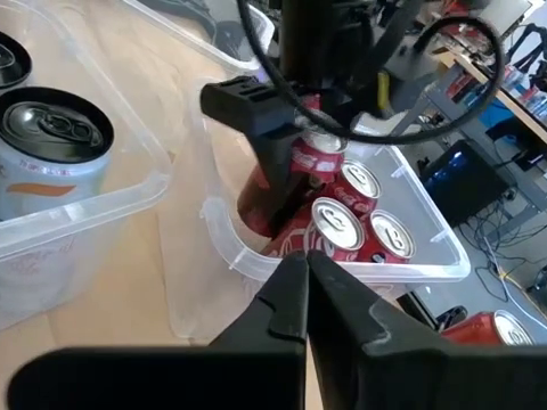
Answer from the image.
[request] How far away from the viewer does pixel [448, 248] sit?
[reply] 378 mm
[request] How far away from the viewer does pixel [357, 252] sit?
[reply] 335 mm
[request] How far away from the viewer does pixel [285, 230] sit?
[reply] 323 mm
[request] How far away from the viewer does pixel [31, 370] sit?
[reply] 35 mm
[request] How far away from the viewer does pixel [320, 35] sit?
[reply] 254 mm
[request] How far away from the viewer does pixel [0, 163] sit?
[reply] 168 mm
